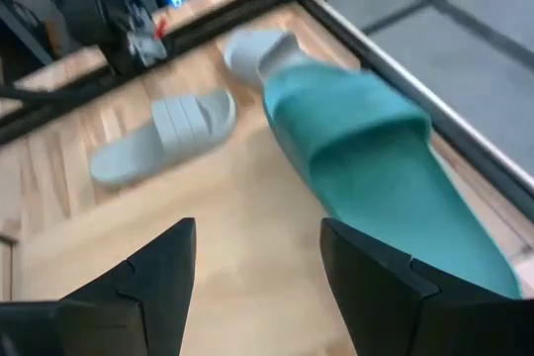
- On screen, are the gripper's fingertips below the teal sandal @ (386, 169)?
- yes
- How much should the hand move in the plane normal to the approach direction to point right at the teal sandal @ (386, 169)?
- 107 mm to the right; 28 mm down
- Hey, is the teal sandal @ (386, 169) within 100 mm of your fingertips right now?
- no
